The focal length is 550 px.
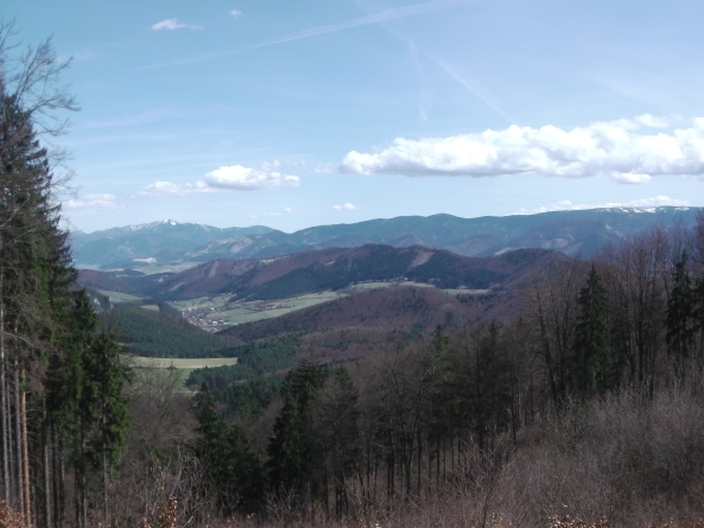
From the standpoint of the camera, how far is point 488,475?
11.4 meters

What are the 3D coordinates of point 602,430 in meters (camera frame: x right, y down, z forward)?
(9.49, 6.30, 20.85)

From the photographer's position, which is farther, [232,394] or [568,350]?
[232,394]

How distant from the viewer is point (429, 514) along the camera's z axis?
13861 millimetres

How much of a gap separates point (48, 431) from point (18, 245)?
968 cm

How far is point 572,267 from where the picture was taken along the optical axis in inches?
1481

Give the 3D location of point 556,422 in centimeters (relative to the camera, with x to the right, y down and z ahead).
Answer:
(919, 717, 2477)

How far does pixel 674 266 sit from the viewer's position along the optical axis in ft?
111

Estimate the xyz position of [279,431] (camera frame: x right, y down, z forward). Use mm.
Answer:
(-4197, 9721, 31973)

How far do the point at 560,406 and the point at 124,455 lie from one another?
23.1m

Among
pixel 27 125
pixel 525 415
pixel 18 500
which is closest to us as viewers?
pixel 27 125

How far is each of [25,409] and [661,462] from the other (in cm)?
1962

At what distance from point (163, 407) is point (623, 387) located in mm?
24843

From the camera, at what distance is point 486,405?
33.2 m

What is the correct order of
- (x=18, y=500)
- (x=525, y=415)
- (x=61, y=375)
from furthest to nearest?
(x=525, y=415)
(x=61, y=375)
(x=18, y=500)

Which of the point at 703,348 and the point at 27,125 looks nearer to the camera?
the point at 27,125

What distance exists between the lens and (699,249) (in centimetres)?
3167

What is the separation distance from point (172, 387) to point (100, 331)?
10447mm

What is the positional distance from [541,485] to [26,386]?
14552 mm

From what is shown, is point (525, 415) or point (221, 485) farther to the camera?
point (525, 415)

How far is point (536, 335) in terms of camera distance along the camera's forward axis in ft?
114

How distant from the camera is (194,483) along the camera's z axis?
60.2 feet

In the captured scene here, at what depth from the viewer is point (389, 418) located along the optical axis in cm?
2997
